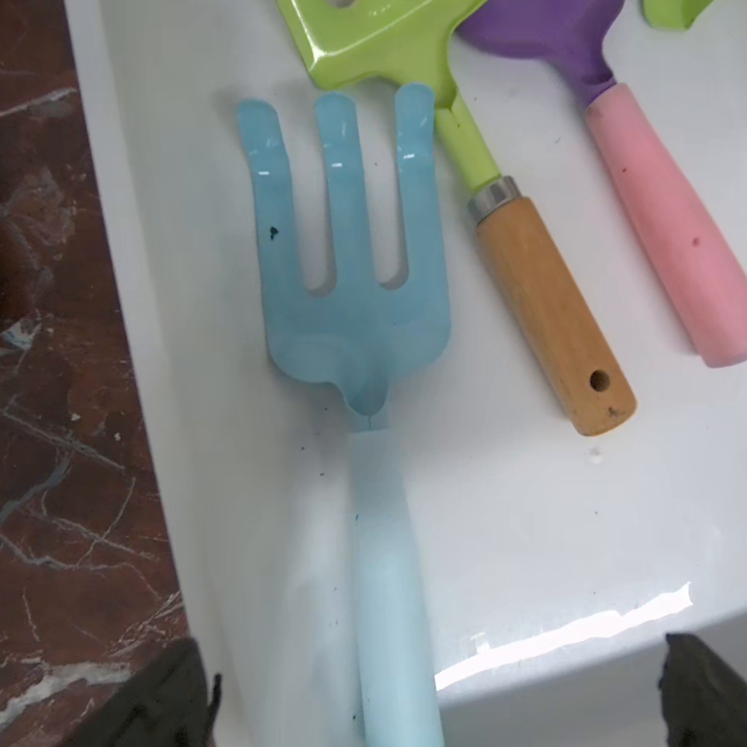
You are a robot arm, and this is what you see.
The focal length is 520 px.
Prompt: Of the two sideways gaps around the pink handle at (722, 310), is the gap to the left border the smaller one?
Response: no

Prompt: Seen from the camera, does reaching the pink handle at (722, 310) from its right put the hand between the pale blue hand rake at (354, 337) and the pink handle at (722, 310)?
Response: no

